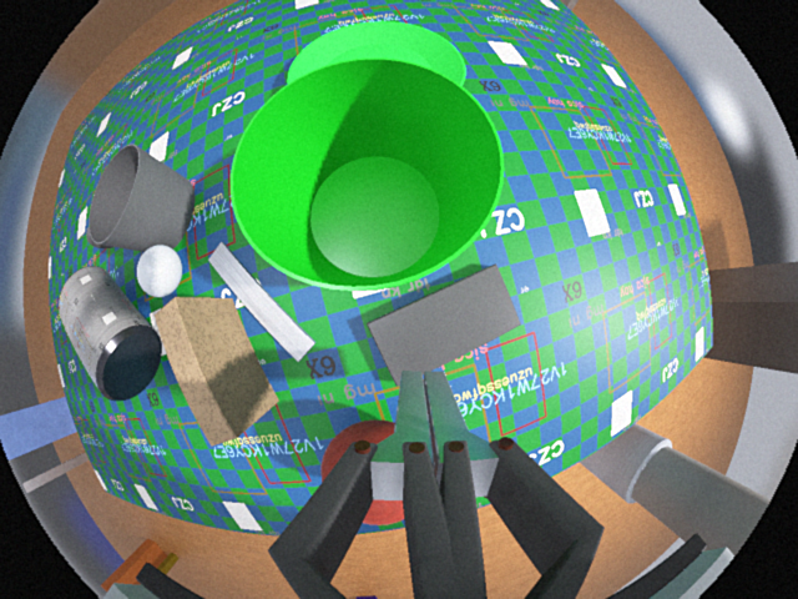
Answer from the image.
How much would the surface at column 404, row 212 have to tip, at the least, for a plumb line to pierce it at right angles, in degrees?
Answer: 0
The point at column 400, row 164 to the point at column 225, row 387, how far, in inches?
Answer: 6.9
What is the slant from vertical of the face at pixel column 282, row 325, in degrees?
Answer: 90
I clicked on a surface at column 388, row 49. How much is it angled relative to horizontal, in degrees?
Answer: 2
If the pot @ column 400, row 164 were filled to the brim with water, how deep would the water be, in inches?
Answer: 3.1
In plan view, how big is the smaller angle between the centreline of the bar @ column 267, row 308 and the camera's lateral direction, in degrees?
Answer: 43
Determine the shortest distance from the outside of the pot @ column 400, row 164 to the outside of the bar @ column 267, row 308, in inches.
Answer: 1.7
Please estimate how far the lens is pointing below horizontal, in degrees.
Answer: 88
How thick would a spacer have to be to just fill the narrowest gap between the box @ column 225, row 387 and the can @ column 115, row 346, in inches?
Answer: 2.1
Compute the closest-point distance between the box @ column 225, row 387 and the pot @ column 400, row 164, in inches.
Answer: 2.5
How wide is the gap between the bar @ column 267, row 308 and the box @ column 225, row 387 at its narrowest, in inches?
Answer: 0.2
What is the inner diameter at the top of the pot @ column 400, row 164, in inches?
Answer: 4.1
